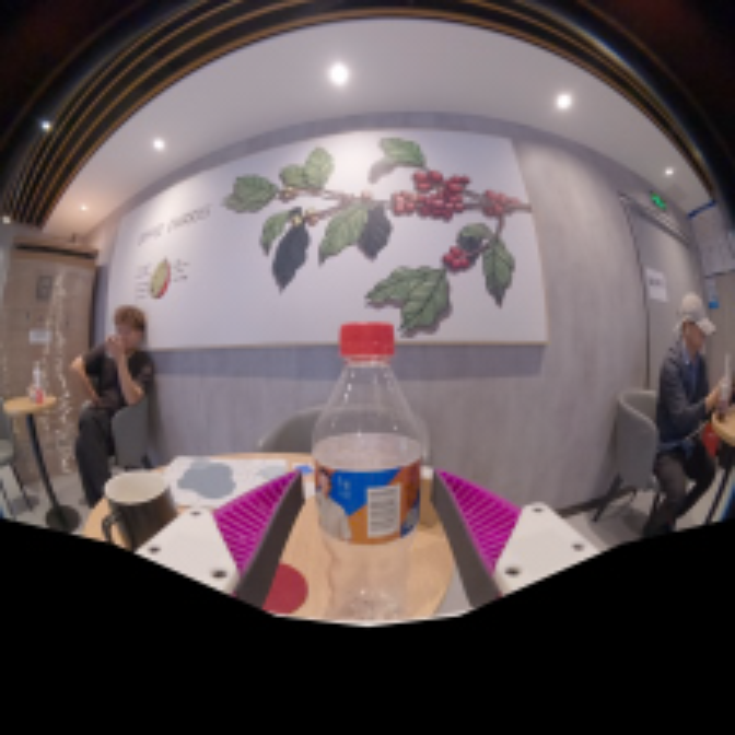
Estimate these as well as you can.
Input: Report the depth difference of pixel x=447, y=283 with respect to pixel x=372, y=382.
A: 4.07 m B: 7.90 m C: 2.10 m D: 1.08 m
Output: D
